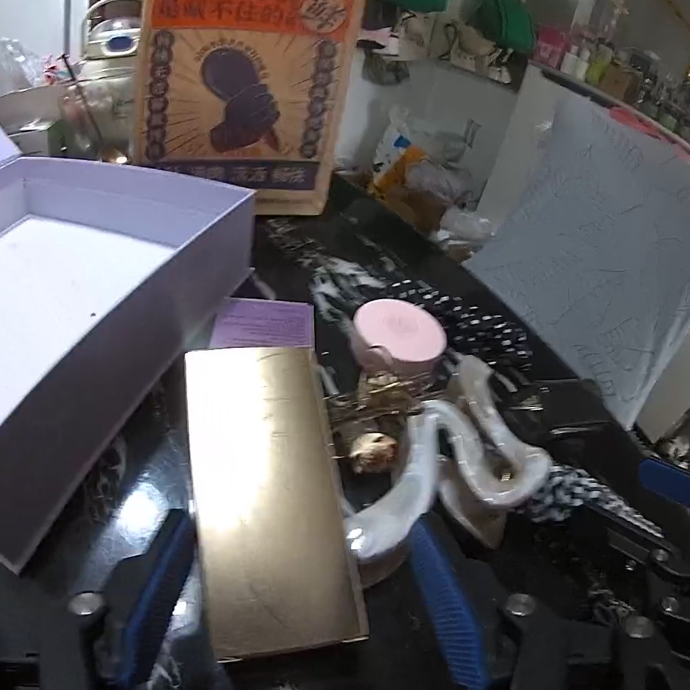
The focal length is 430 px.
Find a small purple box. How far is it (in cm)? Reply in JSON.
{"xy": [261, 324], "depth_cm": 21.7}
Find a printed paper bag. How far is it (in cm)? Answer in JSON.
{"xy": [245, 71], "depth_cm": 22.9}
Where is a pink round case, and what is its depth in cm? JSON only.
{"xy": [398, 337], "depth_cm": 21.8}
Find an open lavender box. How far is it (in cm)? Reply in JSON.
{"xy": [132, 366], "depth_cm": 17.7}
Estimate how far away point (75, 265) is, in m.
0.25
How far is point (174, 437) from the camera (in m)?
0.19
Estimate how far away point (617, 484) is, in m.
0.20
